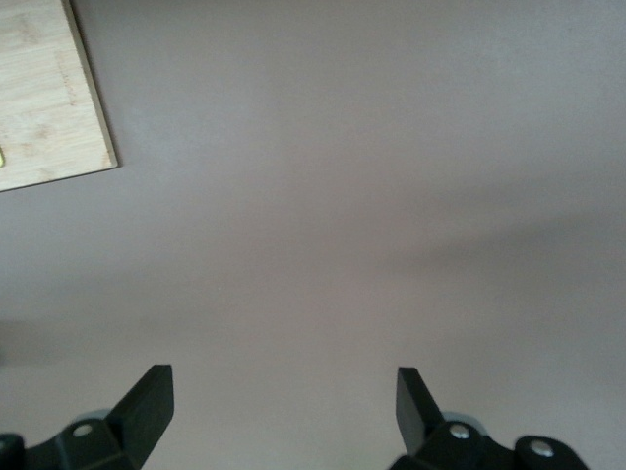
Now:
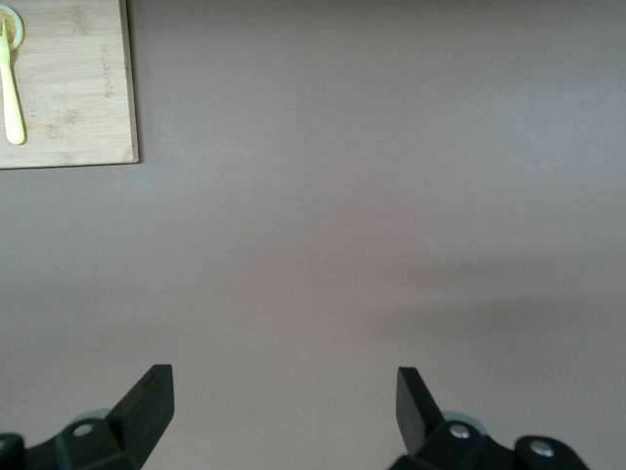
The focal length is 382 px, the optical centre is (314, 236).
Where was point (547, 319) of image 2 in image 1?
[552, 262]
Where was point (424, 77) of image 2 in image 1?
[394, 28]
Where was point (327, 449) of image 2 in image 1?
[349, 413]
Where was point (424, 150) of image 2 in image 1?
[404, 107]
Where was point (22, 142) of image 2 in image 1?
[1, 165]
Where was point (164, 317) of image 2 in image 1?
[174, 312]
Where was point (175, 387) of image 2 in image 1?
[197, 375]
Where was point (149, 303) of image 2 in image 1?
[156, 302]
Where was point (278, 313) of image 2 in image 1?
[281, 294]
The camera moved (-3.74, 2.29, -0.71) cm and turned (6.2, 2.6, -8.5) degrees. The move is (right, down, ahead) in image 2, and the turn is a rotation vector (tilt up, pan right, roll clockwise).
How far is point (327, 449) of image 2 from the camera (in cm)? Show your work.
In image 1: (349, 413)
Lens distortion: small
Without the rotation = (349, 413) rotated by (-6.2, -2.6, 8.5) degrees = (302, 468)
Shift in x = 302 - 327 = -25 px
Pixels from centre = 302 - 314 = -12 px
Depth = (focal length * move right - pixels from centre * move ahead) / shift = (382 * (-3.74) - (-12) * (-0.71)) / (-25) = (-1428.68 - 8.52) / (-25) = -1437.2 / (-25) = 57.5 cm
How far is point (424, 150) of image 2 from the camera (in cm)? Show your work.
In image 1: (404, 107)
Lens distortion: small
Without the rotation = (404, 107) rotated by (-6.2, -2.6, 8.5) degrees = (398, 165)
Shift in x = 398 - 424 = -26 px
Pixels from centre = 398 - 314 = 84 px
Depth = (focal length * move right - pixels from centre * move ahead) / shift = (382 * (-3.74) - 84 * (-0.71)) / (-26) = (-1428.68 - (-59.64)) / (-26) = -1369.04 / (-26) = 52.7 cm
